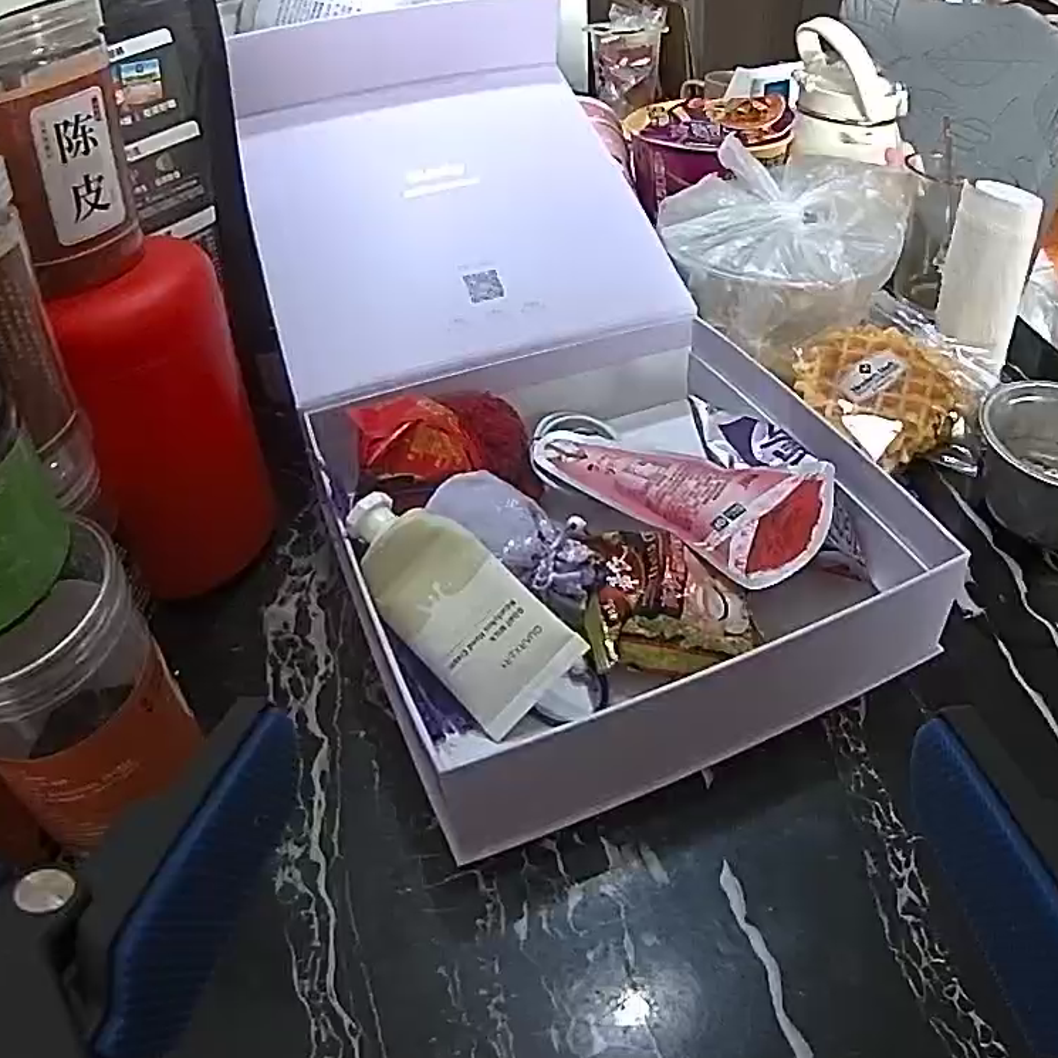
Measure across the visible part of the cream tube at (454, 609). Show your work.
Real size ≈ 10.2 cm
Edges: (351, 510), (542, 693)
Size in the image = sqrt((542 - 351)^2 + (693 - 510)^2) = 265 px
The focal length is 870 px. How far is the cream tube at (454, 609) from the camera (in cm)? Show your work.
Depth = focal length * real size / size in the image = 870 * 10.2 / 265 = 33.5 cm
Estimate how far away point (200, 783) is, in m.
0.091
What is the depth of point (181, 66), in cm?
38.3
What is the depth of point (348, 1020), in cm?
23.4
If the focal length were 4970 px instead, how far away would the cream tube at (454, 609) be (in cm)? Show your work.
Depth = focal length * real size / size in the image = 4970 * 10.2 / 265 = 191.3 cm
